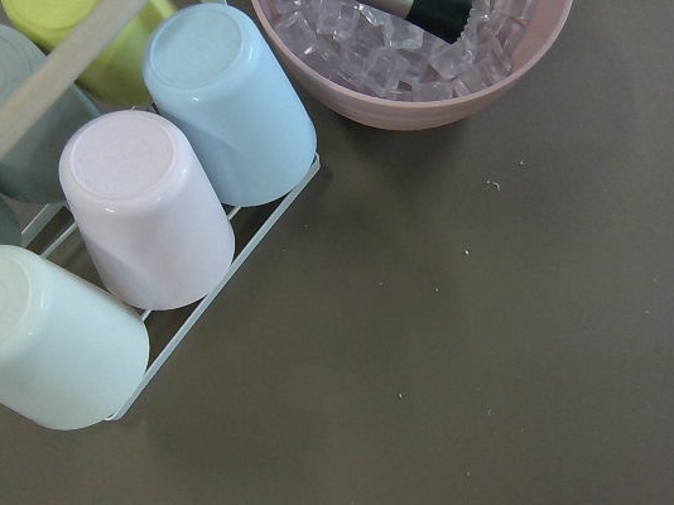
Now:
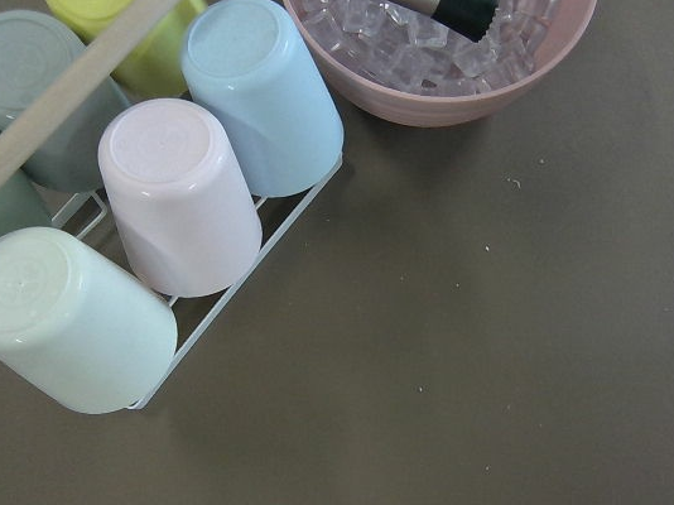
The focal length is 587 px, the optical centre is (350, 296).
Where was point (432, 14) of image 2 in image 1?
[405, 16]
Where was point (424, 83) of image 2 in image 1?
[400, 86]
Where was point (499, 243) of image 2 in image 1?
[478, 246]
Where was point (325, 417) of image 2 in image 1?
[304, 425]
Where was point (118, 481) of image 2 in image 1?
[96, 493]
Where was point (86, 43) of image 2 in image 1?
[46, 53]
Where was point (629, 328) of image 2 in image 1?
[610, 331]
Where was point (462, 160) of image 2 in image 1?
[441, 163]
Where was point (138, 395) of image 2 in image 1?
[114, 408]
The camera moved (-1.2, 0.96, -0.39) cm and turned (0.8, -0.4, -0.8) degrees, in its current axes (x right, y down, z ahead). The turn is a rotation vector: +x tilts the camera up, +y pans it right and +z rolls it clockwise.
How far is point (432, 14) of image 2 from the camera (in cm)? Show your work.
Match in image 1: (405, 16)
Lens distortion: small
With the camera's turn undone = (405, 16) rotated by (-0.8, 0.4, 0.8) degrees = (413, 27)
Parallax in x = 413 - 432 = -19 px
Pixels from centre = 413 - 350 = 63 px
Depth = (focal length · move right - pixels from centre · move ahead) / parallax = (587 · (-1.2) - 63 · (-0.39)) / (-19) = (-704.4 - (-24.57)) / (-19) = -679.83 / (-19) = 35.8 cm
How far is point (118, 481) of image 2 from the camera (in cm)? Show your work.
Match in image 1: (96, 493)
Lens distortion: small
With the camera's turn undone = (96, 493) rotated by (-0.8, 0.4, 0.8) degrees = (97, 498)
Parallax in x = 97 - 118 = -21 px
Pixels from centre = 97 - 350 = -253 px
Depth = (focal length · move right - pixels from centre · move ahead) / parallax = (587 · (-1.2) - (-253) · (-0.39)) / (-21) = (-704.4 - 98.67) / (-21) = -803.07 / (-21) = 38.2 cm
